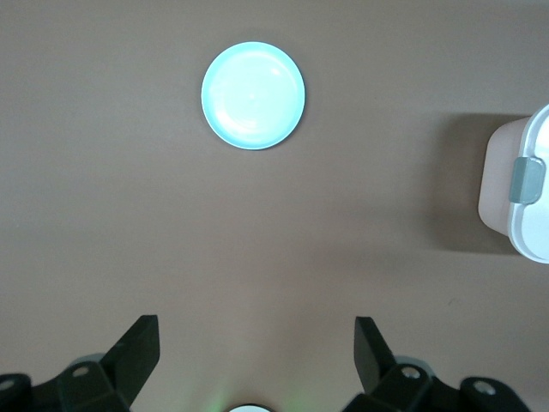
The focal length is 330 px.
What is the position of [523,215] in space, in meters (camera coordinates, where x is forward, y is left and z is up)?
(0.468, -0.350, -0.009)

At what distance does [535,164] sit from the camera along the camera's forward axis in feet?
1.497

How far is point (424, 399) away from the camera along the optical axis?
9.4 cm

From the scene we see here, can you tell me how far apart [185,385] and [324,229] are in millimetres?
446

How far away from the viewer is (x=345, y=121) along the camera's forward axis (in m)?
0.607

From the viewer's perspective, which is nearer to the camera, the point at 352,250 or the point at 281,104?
the point at 281,104

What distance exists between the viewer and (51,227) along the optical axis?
0.659m

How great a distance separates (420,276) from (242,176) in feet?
1.303

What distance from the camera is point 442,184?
0.617m

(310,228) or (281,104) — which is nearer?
(281,104)

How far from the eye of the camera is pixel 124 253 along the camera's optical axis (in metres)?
0.662

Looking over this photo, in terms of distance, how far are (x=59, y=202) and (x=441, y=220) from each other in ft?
2.433

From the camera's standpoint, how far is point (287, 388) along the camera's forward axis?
0.695 m

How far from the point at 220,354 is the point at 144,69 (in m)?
0.578

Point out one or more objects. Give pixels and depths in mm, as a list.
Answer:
- light blue plate [254,94]: 598 mm
- white lidded box [523,146]: 462 mm

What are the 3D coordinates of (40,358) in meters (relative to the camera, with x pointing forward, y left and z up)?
(0.705, 0.506, -0.318)

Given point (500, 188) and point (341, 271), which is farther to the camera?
point (341, 271)

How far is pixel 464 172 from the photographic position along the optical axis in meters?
0.612
